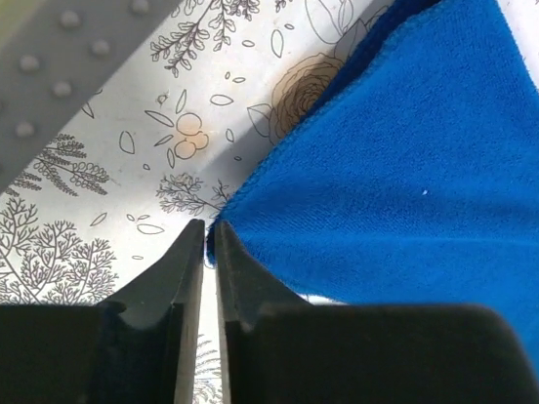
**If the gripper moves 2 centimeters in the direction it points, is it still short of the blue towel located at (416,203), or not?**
yes

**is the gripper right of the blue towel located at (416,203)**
no

